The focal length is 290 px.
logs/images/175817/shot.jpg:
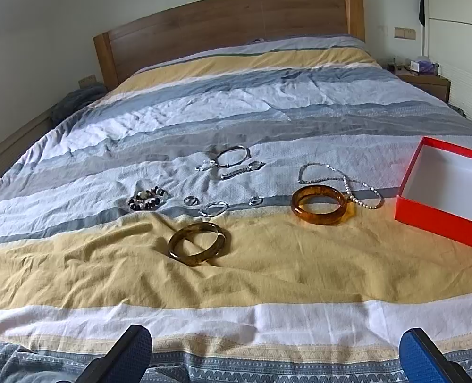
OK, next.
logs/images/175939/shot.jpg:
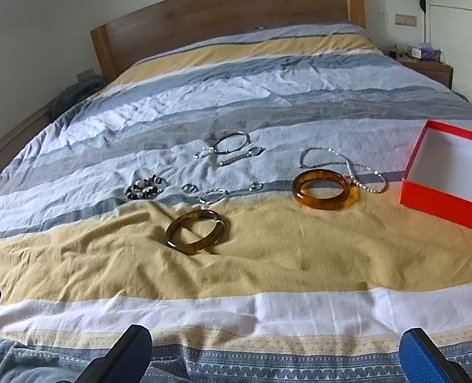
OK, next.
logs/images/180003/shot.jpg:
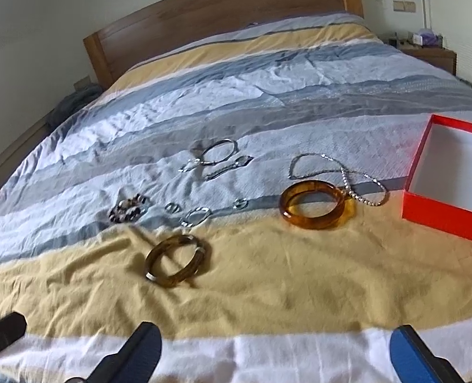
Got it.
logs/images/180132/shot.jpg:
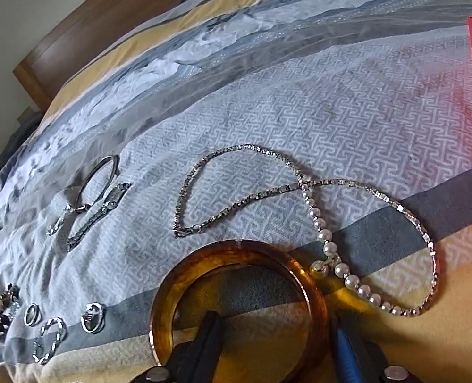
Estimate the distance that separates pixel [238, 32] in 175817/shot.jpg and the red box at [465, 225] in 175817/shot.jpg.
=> roughly 187.2 cm
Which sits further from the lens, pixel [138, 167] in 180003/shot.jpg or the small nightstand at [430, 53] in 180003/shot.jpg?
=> The small nightstand at [430, 53] in 180003/shot.jpg, it's more distant.
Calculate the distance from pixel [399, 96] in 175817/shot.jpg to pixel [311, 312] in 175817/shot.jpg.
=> It's about 81.0 cm.
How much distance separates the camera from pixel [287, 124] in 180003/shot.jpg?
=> 51.5 cm, roughly.
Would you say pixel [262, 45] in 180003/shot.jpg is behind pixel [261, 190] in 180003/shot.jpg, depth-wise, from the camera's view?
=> yes
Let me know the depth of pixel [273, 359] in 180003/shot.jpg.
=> The depth is 19.8 cm.
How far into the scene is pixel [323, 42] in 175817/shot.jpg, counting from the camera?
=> Approximately 150.2 cm.
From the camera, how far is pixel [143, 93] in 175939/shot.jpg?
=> Pixel [143, 93] in 175939/shot.jpg sits about 120.6 cm away.
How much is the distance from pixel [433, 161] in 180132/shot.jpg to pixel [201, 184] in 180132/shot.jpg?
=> About 12.6 cm apart.
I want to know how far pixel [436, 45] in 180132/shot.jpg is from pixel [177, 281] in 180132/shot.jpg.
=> Looks like 26.2 cm.
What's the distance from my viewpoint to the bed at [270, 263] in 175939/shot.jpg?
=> 28.5 cm or so.
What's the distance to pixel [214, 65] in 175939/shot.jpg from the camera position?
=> Depth: 135.8 cm.
